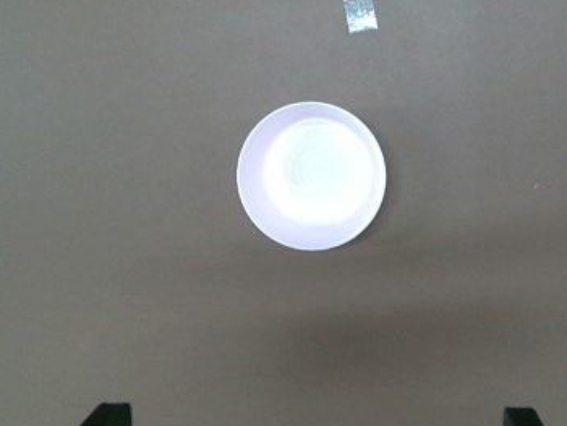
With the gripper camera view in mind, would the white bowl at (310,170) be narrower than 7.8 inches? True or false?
True.
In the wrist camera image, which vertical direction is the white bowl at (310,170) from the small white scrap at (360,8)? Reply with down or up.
Down.
